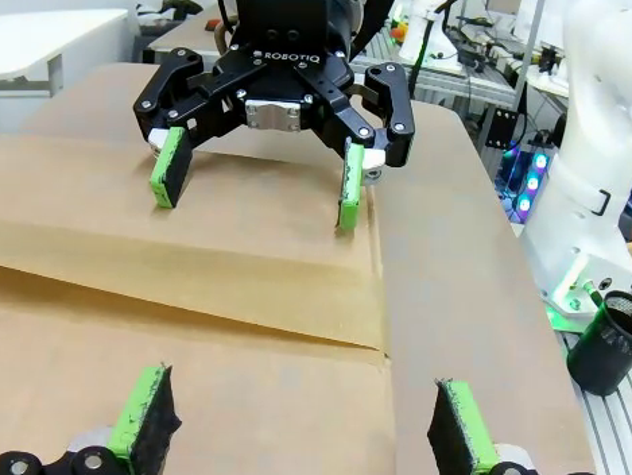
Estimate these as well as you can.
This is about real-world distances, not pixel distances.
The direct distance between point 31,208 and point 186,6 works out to 291.7 cm.
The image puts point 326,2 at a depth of 23.9 cm.
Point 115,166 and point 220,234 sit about 8.9 cm from each other.
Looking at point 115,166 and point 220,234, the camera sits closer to point 220,234.
